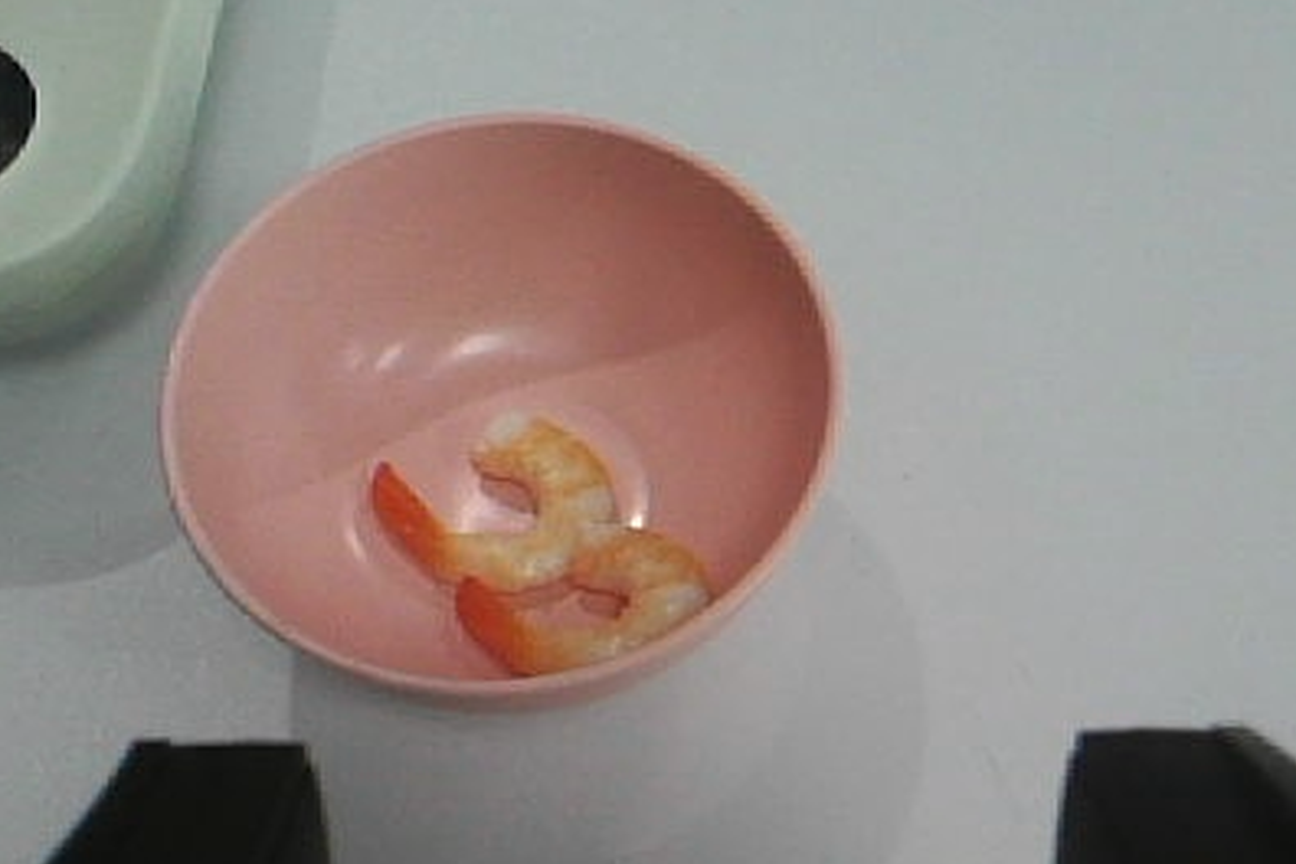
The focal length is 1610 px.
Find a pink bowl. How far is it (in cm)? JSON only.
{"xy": [459, 276], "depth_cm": 36.8}
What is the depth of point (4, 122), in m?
0.348
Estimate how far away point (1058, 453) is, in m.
0.377
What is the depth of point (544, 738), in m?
0.347
